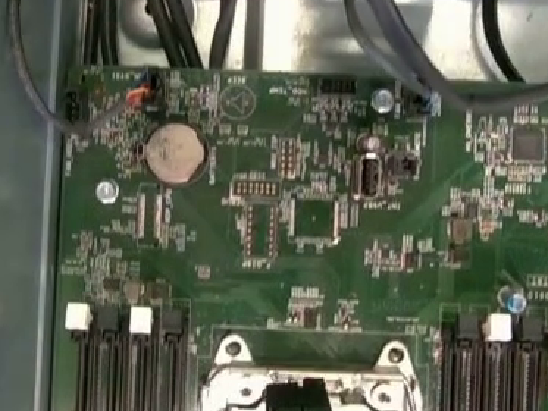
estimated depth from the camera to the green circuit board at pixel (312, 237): 8.0 in
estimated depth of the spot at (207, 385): 7.9 in
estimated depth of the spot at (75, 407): 8.0 in
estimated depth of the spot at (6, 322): 6.7 in
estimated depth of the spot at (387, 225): 8.0 in
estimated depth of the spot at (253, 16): 8.5 in
